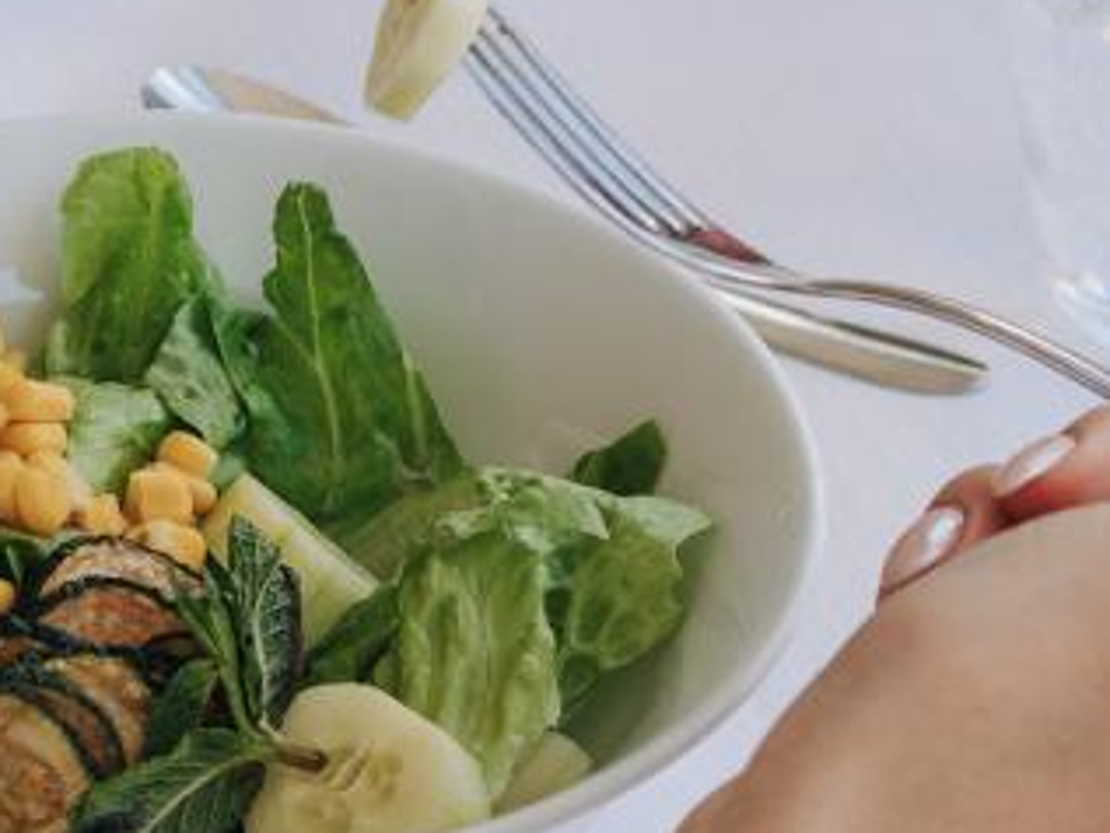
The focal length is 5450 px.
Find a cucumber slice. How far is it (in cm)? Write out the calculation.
Position in the image: (295, 551)
Opposite edges: (225, 495), (358, 603)
Size in pixels = √((358 - 225)² + (603 - 495)²) = 171 px
Physical size ≈ 2.4 cm
Depth = focal length × physical size / size in pixels = 5450 × 2.4 / 171 = 76.5 cm
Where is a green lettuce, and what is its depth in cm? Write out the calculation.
Position in the image: (334, 379)
Opposite edges: (288, 187), (365, 561)
Size in pixels = √((365 - 288)² + (561 - 187)²) = 382 px
Physical size ≈ 5.6 cm
Depth = focal length × physical size / size in pixels = 5450 × 5.6 / 382 = 79.9 cm
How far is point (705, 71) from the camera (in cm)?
94.1
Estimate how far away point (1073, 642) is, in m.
0.709
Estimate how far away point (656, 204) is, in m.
0.889
